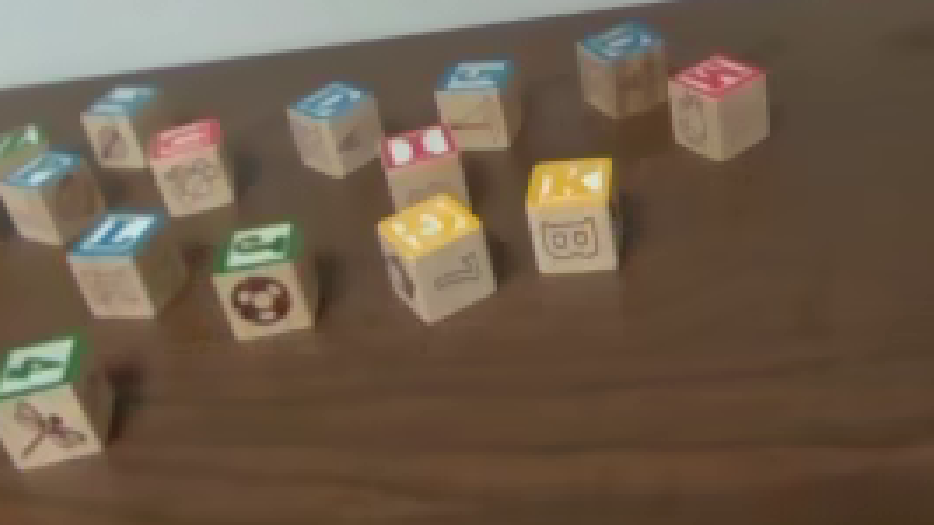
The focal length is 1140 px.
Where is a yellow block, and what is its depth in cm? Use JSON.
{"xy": [439, 218], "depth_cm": 41.1}
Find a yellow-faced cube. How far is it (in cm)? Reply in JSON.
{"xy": [571, 183], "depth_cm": 41.4}
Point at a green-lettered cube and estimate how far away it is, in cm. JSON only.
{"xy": [50, 397], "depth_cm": 36.5}
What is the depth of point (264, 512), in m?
0.344
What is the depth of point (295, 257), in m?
0.410
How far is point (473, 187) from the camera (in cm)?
48.3
